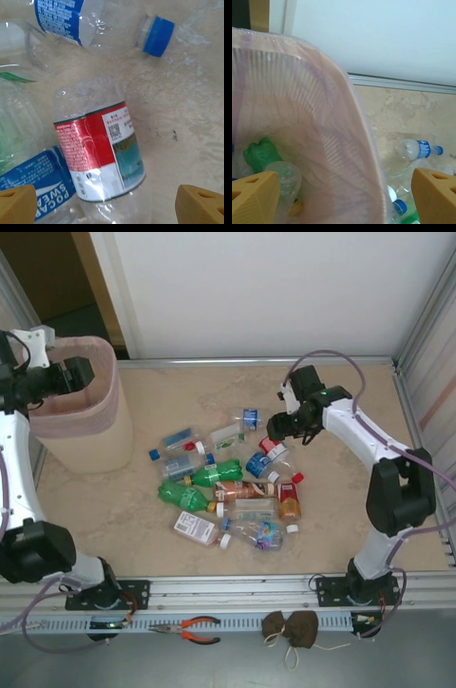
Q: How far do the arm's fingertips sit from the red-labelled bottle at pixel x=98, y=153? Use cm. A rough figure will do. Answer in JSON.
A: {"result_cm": 5}
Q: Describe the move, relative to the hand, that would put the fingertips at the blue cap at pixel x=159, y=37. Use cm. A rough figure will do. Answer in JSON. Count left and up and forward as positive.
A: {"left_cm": -4, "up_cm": 6, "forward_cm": 11}
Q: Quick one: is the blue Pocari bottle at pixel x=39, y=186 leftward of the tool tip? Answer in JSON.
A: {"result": true}
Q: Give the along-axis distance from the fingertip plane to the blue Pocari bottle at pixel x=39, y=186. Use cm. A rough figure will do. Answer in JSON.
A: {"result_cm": 5}
